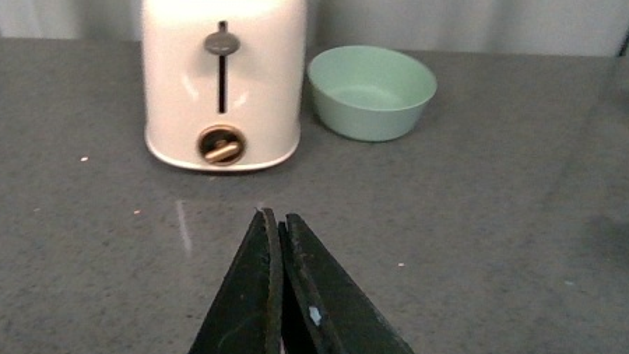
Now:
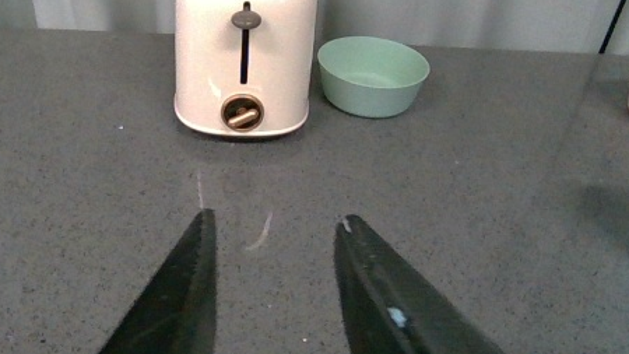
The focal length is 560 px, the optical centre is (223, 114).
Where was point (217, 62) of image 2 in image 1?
[191, 89]
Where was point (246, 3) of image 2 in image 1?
[222, 23]
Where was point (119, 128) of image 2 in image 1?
[83, 159]
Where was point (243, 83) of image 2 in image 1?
[222, 112]
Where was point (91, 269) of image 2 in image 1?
[40, 349]
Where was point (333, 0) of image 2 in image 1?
[326, 2]
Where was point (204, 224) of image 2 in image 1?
on the gripper
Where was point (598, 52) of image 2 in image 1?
[619, 55]
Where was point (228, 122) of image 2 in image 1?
[206, 156]
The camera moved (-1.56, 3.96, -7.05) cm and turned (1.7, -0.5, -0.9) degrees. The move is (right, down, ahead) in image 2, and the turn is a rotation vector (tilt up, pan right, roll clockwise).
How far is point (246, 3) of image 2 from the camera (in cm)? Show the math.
Same point in image 1: (222, 23)
Lens distortion: small
Without the rotation = (222, 23) rotated by (-1.7, 0.5, 0.9) degrees = (228, 40)
Disparity in y = 40 − 3 = 37 px
Pixels from centre = 40 − 114 = -74 px
Depth = (focal length × move down − pixels from centre × move ahead) / disparity = (560 × 3.96 − (-74) × (-7.05)) / 37 = (2217.6 − 521.7) / 37 = 1695.9 / 37 = 45.8 cm
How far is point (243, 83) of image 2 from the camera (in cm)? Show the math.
Same point in image 1: (222, 112)
Lens distortion: small
Without the rotation = (222, 112) rotated by (-1.7, 0.5, 0.9) degrees = (227, 129)
Disparity in y = 129 − 83 = 46 px
Pixels from centre = 129 − 114 = 15 px
Depth = (focal length × move down − pixels from centre × move ahead) / disparity = (560 × 3.96 − 15 × (-7.05)) / 46 = (2217.6 − (-105.75)) / 46 = 2323.35 / 46 = 50.5 cm
